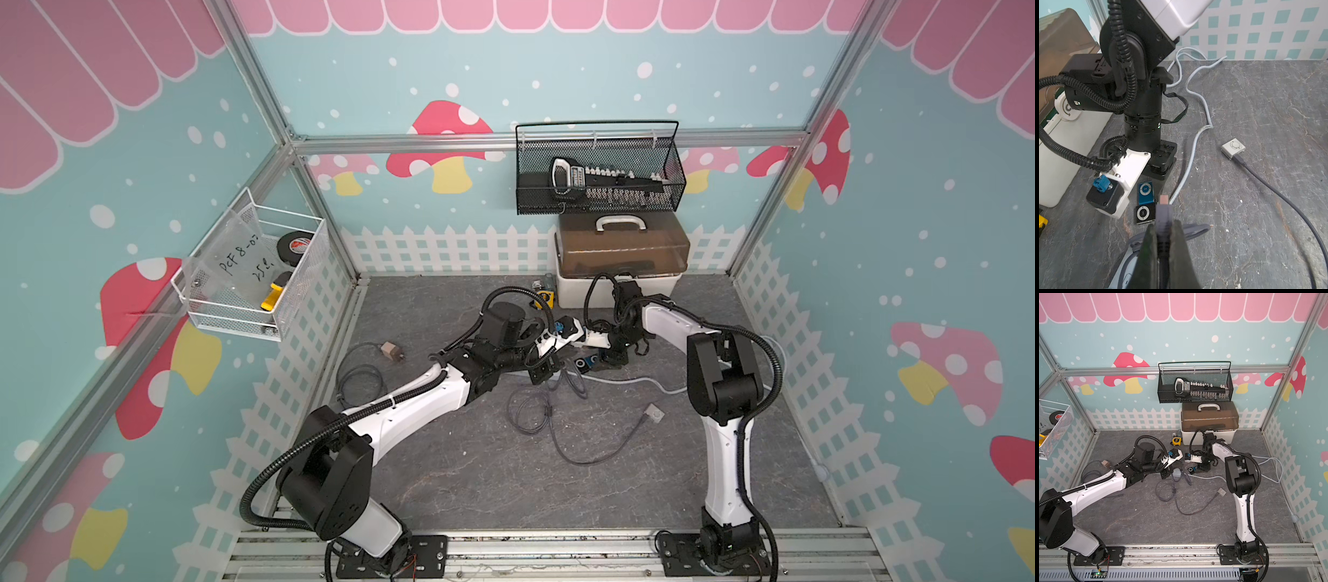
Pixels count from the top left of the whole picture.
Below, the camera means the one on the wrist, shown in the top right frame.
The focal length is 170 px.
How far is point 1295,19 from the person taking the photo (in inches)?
19.00

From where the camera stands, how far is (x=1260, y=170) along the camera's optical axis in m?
0.339

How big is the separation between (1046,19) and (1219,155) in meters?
0.438

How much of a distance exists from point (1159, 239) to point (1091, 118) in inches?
14.28

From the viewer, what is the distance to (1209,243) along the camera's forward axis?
0.907ft

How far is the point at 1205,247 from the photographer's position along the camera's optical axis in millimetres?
273

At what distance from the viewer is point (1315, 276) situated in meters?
0.251

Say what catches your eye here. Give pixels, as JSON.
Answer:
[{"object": "grey cable", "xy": [1296, 209]}]

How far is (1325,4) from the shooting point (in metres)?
0.452

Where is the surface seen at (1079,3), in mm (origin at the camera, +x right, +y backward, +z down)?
(-335, -485, -424)

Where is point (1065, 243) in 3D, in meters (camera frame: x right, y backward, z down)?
(-0.215, -0.283, 0.169)

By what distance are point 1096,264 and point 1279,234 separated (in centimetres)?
29.4

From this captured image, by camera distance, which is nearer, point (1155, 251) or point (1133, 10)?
point (1155, 251)

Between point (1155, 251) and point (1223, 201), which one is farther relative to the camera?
point (1223, 201)

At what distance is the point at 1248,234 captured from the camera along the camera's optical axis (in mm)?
281

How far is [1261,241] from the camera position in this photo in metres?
0.276

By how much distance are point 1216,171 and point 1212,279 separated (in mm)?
161

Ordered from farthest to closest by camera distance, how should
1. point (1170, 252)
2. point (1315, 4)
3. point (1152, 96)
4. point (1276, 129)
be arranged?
point (1315, 4), point (1276, 129), point (1152, 96), point (1170, 252)
